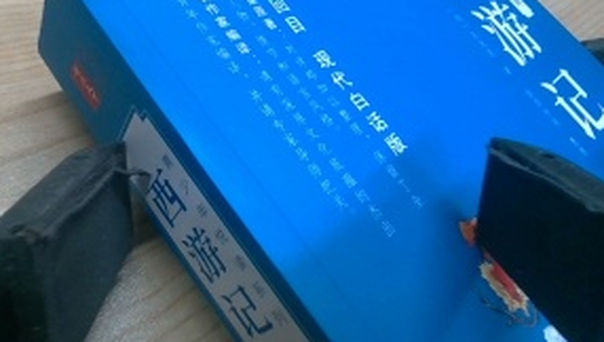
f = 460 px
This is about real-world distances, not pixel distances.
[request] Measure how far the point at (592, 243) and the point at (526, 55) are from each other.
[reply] The 3D distance between the point at (592, 243) and the point at (526, 55) comes to 112 millimeters.
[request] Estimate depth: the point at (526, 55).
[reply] The point at (526, 55) sits 162 millimeters from the camera.
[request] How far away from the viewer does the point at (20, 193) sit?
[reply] The camera sees the point at (20, 193) at a depth of 104 millimeters.
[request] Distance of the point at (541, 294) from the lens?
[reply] The point at (541, 294) appears at a camera distance of 79 millimeters.
